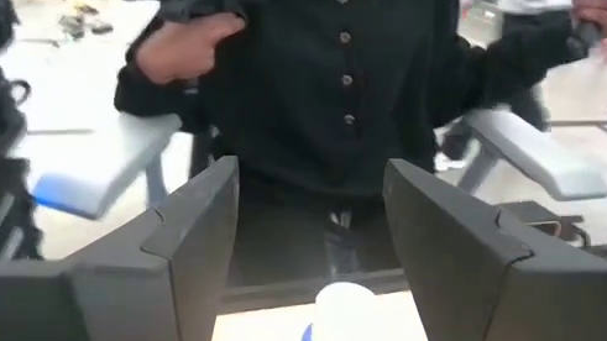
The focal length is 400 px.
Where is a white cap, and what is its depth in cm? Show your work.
Position in the image: (346, 334)
Endpoints: (314, 318), (377, 318)
Size in the image = 377 - 314 = 63 px
Actual size ≈ 2.4 cm
Depth = focal length × actual size / size in the image = 400 × 2.4 / 63 = 15.2 cm
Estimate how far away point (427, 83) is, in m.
0.652
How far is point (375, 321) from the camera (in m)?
0.150
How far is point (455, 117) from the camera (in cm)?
75.9
